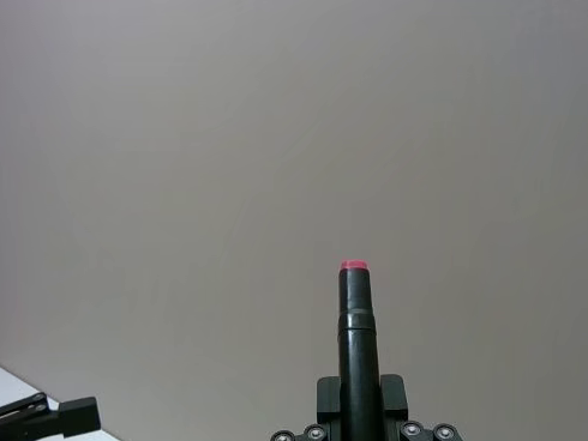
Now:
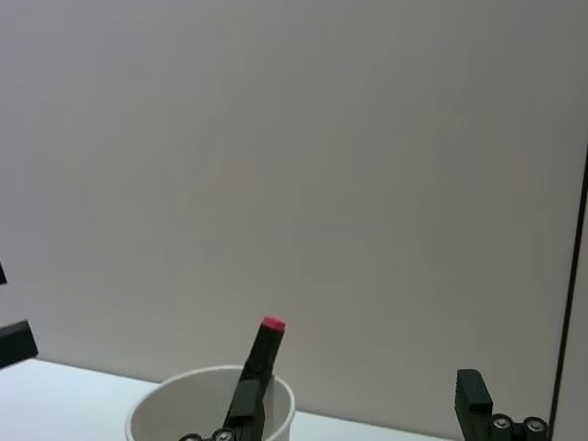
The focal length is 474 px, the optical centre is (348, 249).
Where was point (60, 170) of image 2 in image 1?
[196, 276]
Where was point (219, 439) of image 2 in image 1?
on the gripper
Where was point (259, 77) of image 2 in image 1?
[405, 206]
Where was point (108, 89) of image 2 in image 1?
[249, 203]
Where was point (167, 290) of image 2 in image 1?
[278, 420]
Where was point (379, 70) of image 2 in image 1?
[558, 212]
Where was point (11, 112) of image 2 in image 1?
[164, 215]
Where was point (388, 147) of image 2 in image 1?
[561, 309]
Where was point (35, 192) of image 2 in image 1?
[172, 292]
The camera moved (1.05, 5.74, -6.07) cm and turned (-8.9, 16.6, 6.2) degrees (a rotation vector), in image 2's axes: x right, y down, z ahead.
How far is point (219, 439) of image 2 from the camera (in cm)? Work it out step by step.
Same point in image 1: it moves with the camera, so can't triangulate
Depth by eye ~ 14.1 cm
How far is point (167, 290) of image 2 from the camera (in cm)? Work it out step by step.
Same point in image 1: (278, 420)
Lens distortion: small
Corrected for the turn = (278, 420) rotated by (8.9, -16.6, -6.2) degrees = (150, 365)
Parallax in y = 365 - 290 = 75 px
Pixels from centre = 365 - 249 = 116 px
Depth = (focal length * move down - pixels from centre * move ahead) / parallax = (474 * 5.74 - 116 * (-6.07)) / 75 = (2720.76 - (-704.12)) / 75 = 3424.88 / 75 = 45.7 cm
